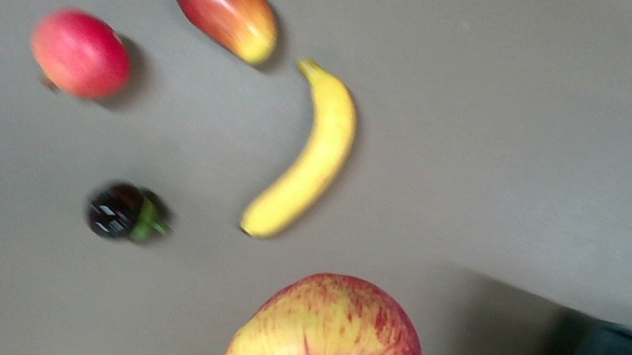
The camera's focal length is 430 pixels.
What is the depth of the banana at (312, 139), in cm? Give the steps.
Real size: about 16.6 cm
Endpoints: (279, 231), (335, 77)
Size in the image = sqrt((335 - 279)^2 + (231 - 77)^2) = 164 px
Distance = focal length * real size / size in the image = 430 * 16.6 / 164 = 43.5 cm
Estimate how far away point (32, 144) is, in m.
0.469
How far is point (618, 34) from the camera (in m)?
0.427
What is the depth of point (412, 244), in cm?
46.3
